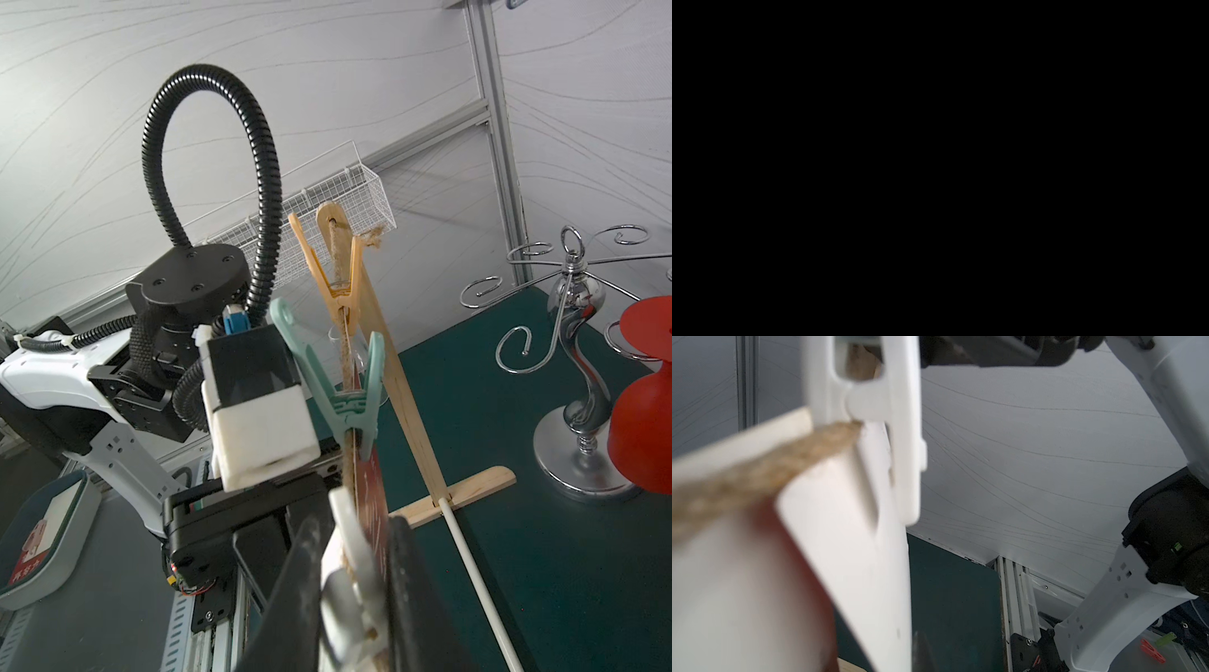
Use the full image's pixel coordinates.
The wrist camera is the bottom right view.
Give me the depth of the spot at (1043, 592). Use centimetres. 71.7 cm.
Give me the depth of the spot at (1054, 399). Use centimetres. 52.9 cm.
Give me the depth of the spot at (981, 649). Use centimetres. 53.1 cm.
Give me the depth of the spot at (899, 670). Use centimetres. 6.7 cm.
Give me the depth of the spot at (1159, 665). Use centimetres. 70.6 cm.
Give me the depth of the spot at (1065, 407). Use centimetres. 53.4 cm.
